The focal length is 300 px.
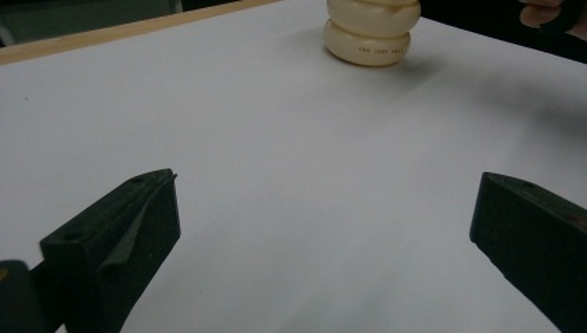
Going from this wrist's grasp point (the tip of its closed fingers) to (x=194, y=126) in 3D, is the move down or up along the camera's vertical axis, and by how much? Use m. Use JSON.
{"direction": "up", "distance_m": 0.039}

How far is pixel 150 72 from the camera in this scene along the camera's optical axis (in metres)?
0.296

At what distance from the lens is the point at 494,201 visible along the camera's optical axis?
83mm

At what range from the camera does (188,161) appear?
0.210m

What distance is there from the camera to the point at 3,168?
19.1 centimetres

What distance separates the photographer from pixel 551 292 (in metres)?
0.069

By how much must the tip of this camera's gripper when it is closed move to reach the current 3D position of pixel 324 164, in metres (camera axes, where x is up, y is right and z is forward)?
(0.009, 0.013, 0.107)

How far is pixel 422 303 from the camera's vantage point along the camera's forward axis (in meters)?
0.151

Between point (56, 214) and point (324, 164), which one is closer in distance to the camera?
point (56, 214)

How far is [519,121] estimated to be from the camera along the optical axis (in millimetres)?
287

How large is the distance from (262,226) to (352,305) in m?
0.065

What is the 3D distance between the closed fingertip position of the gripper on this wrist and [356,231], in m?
0.079

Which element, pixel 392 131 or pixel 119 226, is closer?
pixel 119 226

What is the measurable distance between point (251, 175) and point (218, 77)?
143 millimetres

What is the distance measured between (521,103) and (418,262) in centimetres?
25.2

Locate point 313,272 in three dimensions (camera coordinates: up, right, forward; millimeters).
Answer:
(-56, 10, 158)

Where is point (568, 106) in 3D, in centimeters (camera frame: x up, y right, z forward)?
(6.4, 29.0, 31.5)

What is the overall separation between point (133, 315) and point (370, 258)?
12.1 centimetres

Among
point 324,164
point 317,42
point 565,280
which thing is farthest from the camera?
point 317,42

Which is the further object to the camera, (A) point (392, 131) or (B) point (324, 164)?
(A) point (392, 131)

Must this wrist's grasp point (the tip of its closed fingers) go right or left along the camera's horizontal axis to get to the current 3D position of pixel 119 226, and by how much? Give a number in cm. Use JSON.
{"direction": "left", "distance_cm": 4.8}

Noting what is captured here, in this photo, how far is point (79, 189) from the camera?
0.605 ft

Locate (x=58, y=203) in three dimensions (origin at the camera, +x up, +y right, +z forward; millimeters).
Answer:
(-21, -139, 176)

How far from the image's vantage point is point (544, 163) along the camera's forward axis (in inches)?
9.57

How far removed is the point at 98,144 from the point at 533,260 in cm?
24.7

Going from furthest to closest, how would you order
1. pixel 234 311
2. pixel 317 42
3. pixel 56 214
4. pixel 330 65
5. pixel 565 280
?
pixel 317 42, pixel 330 65, pixel 56 214, pixel 234 311, pixel 565 280

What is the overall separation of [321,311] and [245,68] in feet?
0.836
